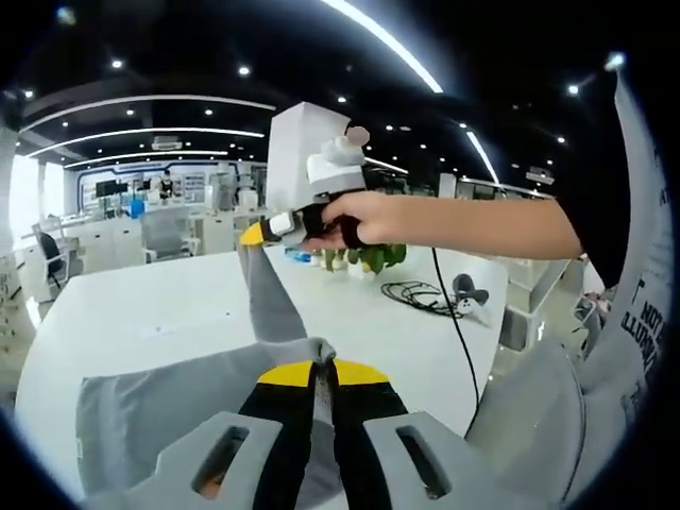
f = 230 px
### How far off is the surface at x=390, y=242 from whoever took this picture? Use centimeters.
24.6 cm.

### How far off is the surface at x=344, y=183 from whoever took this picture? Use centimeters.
25.3 cm.

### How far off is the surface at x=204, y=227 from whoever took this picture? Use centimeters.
240.6 cm.

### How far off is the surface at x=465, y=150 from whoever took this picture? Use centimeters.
416.8 cm.

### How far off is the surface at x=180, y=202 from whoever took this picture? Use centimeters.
259.5 cm.

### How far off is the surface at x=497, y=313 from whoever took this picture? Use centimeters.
64.5 cm.

